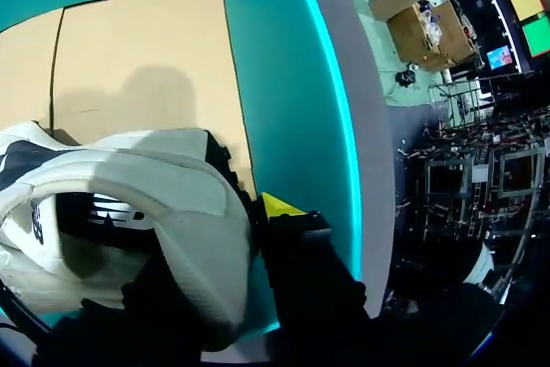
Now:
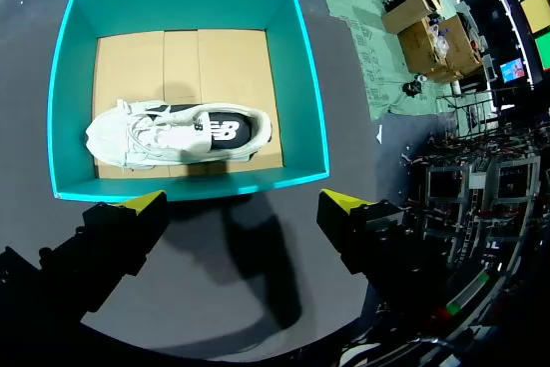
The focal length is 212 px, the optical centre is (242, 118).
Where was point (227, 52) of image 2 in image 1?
[154, 26]
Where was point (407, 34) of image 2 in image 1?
[397, 21]
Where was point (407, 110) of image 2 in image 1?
[402, 101]
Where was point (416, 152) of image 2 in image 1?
[412, 145]
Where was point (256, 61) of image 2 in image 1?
[205, 37]
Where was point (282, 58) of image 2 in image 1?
[252, 23]
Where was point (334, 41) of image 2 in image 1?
[334, 11]
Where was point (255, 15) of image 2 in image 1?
out of view
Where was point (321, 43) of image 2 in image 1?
hidden
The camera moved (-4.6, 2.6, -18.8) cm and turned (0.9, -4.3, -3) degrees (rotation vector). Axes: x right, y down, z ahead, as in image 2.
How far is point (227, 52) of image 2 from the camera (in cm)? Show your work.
Same point in image 1: (154, 26)
Lens distortion: too large to triangulate
Depth by eye ≈ 39.8 cm
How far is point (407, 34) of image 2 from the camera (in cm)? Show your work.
Same point in image 1: (397, 21)
Lens distortion: too large to triangulate
Depth by eye ≈ 162.5 cm
